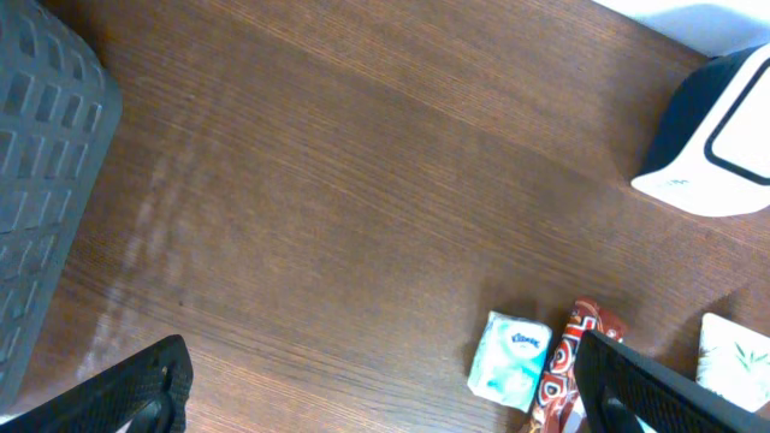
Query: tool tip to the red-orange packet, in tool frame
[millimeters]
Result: Right: 150 mm; down: 226 mm; forward: 160 mm.
